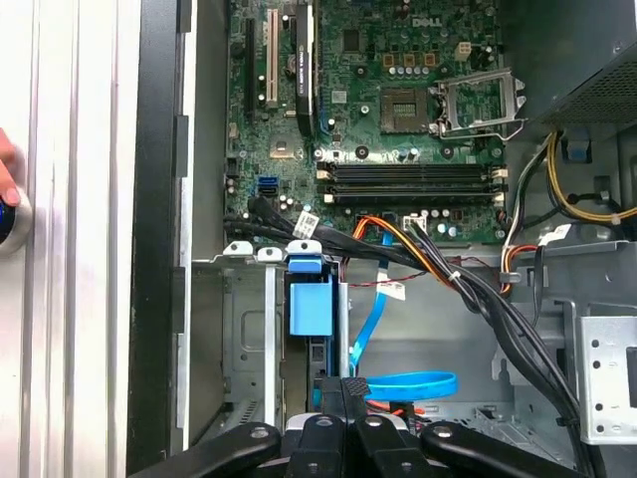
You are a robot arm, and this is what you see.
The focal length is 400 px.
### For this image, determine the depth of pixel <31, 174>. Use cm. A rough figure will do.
The camera is separated from pixel <31, 174> by 38 cm.

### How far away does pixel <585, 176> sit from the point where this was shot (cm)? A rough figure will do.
From the viewpoint of this photo, pixel <585, 176> is 35 cm away.

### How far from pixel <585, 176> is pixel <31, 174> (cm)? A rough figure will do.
The Euclidean distance from pixel <31, 174> to pixel <585, 176> measures 52 cm.

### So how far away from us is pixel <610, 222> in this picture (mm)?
The range from the camera to pixel <610, 222> is 294 mm.

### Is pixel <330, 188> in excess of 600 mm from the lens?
no

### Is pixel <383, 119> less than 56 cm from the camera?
yes

